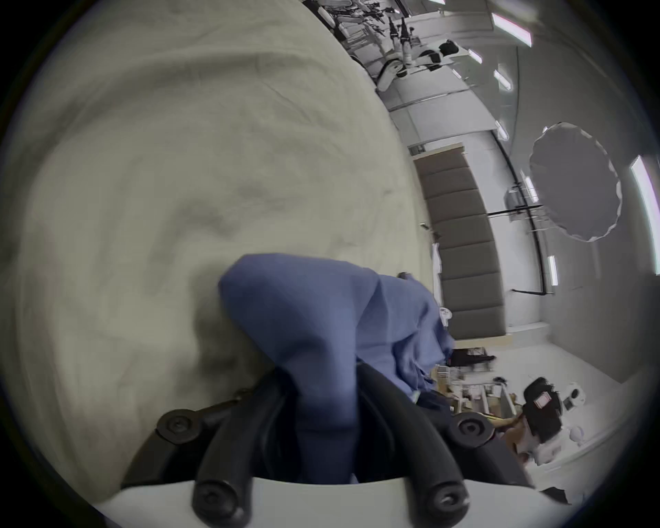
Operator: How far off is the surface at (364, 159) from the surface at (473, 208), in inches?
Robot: Looks like 37.6 inches.
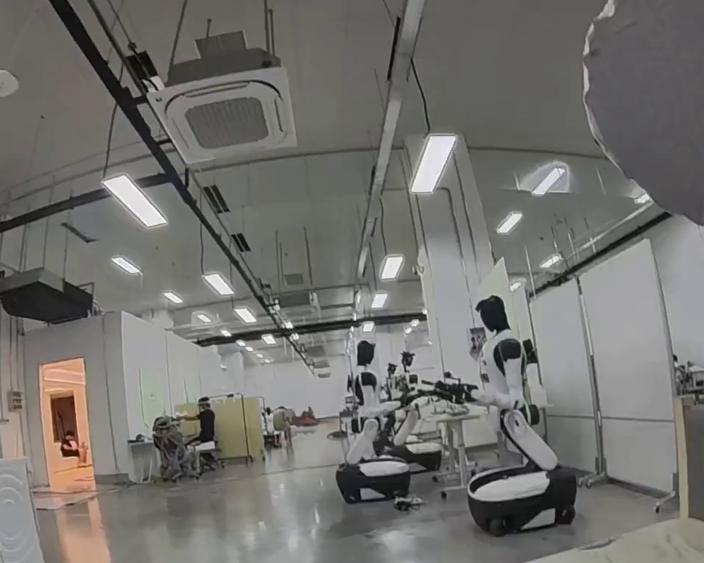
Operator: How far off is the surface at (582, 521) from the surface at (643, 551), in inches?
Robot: Looks like 69.0 inches.
